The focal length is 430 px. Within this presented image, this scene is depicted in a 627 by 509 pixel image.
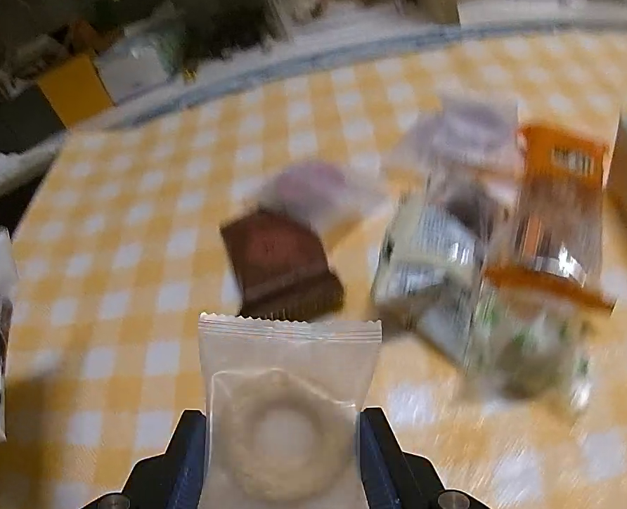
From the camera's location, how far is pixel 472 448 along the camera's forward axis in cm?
14.8

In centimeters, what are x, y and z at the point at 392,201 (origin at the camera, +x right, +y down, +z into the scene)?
(4.3, -3.0, 23.6)

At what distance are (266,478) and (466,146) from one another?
0.661 ft

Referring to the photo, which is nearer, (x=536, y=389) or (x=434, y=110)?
(x=536, y=389)

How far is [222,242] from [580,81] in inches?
11.67

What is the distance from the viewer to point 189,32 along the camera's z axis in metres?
0.535

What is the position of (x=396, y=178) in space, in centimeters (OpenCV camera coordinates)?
(4.8, -4.4, 24.7)

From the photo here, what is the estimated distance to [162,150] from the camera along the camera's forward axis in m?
0.337

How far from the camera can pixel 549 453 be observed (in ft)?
0.455

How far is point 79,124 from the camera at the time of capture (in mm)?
501

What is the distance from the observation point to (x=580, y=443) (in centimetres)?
13.7

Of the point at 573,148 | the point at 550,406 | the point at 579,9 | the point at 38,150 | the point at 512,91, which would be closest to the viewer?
the point at 550,406

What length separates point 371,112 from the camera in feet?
0.978

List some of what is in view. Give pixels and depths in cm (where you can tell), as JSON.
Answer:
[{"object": "orange packet", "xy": [556, 215], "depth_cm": 18.1}, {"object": "pale ring cookie", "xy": [285, 438]}, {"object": "brown packet", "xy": [282, 266], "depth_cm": 21.0}]

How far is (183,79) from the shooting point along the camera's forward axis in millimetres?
465

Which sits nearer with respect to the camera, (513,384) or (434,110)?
(513,384)

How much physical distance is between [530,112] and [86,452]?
13.22 inches

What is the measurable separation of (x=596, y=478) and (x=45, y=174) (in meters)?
0.613
